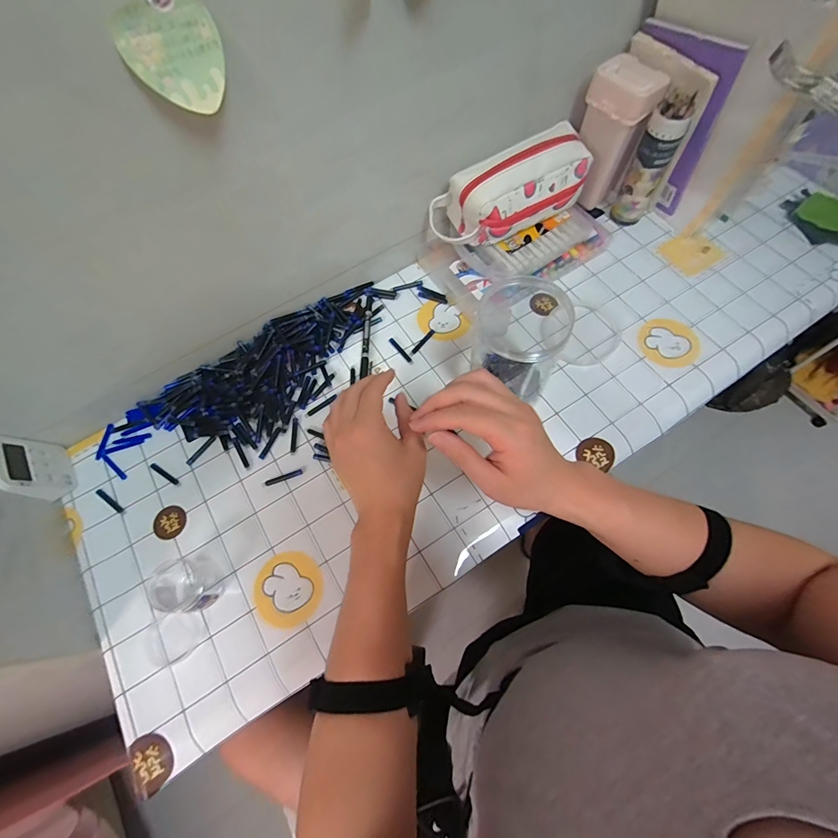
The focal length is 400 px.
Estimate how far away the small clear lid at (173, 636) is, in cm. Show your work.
Edge pixels: (147, 636), (205, 636)
True size ≈ 6.2 cm
Apparent size = 205 - 147 = 58 px
Distance = focal length · true size / apparent size = 400 · 6.2 / 58 = 42.8 cm
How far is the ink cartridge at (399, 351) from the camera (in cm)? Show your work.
Edge pixels: (389, 338), (412, 362)
True size ≈ 4.7 cm
Apparent size = √((412 - 389)² + (362 - 338)²) = 33 px
Distance = focal length · true size / apparent size = 400 · 4.7 / 33 = 57.0 cm
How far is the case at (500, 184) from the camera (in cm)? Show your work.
Edge pixels: (430, 230), (590, 152)
True size ≈ 24.1 cm
Apparent size = √((590 - 430)² + (230 - 152)²) = 178 px
Distance = focal length · true size / apparent size = 400 · 24.1 / 178 = 54.2 cm
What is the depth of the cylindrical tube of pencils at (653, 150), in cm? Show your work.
Edge pixels: (684, 92), (621, 225)
True size ≈ 21.1 cm
Apparent size = √((684 - 621)² + (225 - 92)²) = 147 px
Distance = focal length · true size / apparent size = 400 · 21.1 / 147 = 57.4 cm
